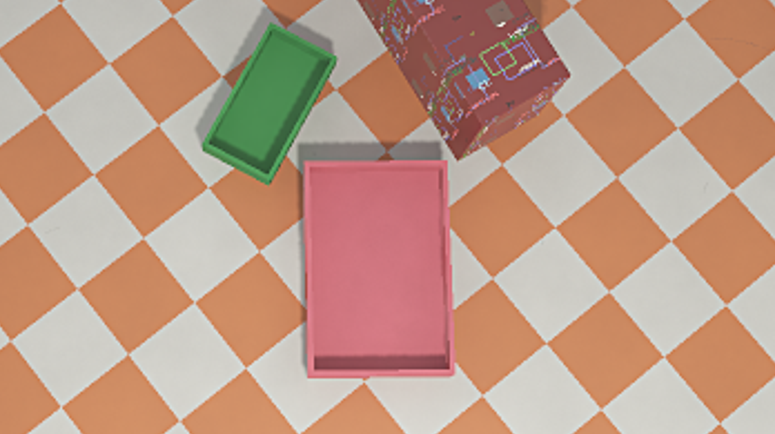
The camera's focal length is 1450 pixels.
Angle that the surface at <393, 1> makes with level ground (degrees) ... 89
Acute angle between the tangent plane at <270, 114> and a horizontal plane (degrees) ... 0
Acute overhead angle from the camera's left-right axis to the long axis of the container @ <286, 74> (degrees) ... 63
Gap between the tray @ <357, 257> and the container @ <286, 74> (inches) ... 0.5
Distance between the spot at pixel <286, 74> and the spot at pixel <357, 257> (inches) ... 4.6
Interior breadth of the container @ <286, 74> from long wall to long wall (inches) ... 1.6
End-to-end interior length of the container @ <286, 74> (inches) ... 3.1
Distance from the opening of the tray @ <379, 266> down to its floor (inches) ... 0.7
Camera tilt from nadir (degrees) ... 11
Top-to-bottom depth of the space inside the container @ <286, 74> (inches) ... 0.6
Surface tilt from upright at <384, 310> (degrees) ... 90
